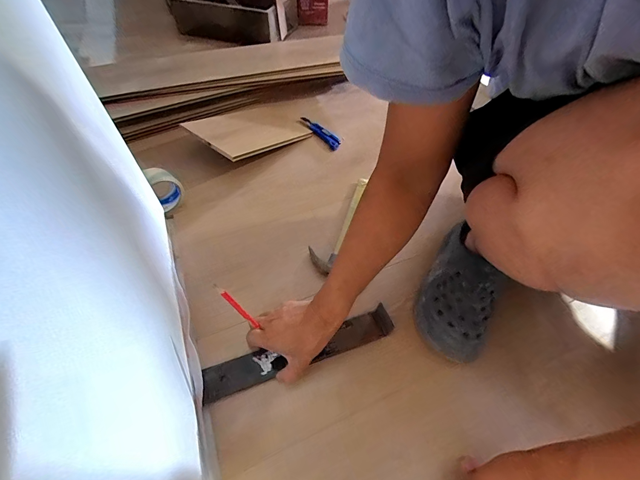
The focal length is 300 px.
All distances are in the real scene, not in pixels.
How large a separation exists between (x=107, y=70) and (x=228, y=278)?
692 millimetres

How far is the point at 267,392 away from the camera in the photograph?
45.2 cm

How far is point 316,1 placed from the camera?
117.6 cm

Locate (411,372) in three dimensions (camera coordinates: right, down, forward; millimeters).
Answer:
(148, 216, 486)

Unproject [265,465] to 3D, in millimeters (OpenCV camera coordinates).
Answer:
(-73, 304, 402)

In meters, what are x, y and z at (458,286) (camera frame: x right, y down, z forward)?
(0.228, 0.078, 0.492)

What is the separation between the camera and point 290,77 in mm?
887

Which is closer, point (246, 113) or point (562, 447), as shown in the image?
point (562, 447)

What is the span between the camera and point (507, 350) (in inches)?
19.98

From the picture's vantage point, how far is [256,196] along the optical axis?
70.5 cm

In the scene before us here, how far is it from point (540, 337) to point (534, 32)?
508 millimetres

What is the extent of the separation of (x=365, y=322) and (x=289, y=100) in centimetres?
72.0

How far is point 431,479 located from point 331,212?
0.49 metres

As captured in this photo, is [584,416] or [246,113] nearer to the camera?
[584,416]

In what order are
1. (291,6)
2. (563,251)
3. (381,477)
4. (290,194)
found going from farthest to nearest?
(291,6) > (290,194) > (381,477) > (563,251)

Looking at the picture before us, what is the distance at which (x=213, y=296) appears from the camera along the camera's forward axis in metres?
0.55

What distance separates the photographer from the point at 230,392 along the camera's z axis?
44.8 centimetres

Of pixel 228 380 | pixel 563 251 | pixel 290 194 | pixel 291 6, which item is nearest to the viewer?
pixel 563 251

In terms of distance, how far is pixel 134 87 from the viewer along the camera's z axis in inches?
30.52

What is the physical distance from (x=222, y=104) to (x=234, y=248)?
47.7cm

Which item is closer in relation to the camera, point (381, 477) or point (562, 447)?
point (562, 447)

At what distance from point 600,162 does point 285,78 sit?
2.885 feet

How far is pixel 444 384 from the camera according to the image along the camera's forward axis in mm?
479
